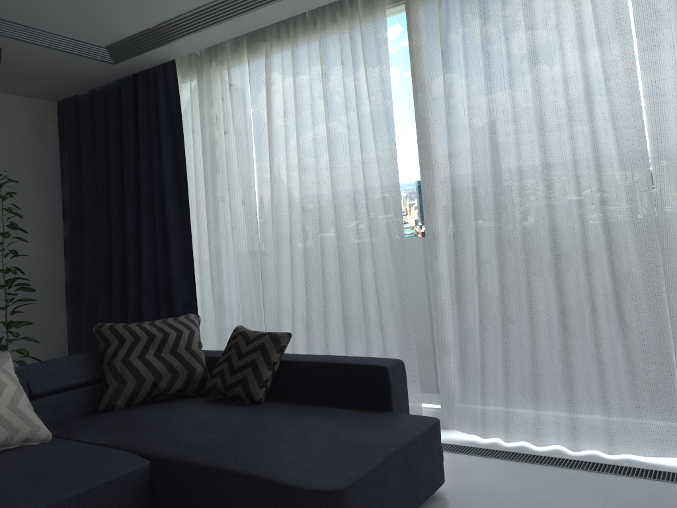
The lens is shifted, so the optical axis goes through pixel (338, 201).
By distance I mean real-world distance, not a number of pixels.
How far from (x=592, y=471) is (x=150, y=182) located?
3506 mm

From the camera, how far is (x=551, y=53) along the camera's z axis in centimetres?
294

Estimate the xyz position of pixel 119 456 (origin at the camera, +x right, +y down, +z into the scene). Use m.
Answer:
(-0.86, 1.00, 2.30)

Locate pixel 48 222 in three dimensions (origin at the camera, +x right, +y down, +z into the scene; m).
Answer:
(-2.51, 0.18, 5.05)

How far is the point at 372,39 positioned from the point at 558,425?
7.74 ft

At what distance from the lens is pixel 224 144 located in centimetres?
421

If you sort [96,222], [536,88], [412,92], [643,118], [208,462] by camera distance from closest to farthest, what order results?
1. [208,462]
2. [643,118]
3. [536,88]
4. [412,92]
5. [96,222]

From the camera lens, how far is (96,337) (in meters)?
3.18

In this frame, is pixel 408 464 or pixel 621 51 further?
pixel 621 51

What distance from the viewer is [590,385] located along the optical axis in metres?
2.78

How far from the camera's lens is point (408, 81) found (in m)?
3.51

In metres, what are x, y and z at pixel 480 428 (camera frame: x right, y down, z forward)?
(0.74, 1.18, 3.04)

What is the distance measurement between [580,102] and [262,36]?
218 centimetres

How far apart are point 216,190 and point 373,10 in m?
1.70

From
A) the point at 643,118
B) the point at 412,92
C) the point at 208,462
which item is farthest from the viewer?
the point at 412,92

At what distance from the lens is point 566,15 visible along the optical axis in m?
2.88

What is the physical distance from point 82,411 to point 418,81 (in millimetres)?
2491

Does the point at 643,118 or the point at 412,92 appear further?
the point at 412,92

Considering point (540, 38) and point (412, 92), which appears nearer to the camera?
point (540, 38)

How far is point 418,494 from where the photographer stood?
225 centimetres

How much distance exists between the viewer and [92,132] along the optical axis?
4970 mm

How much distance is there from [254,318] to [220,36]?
6.37 feet

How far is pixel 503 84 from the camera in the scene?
305cm
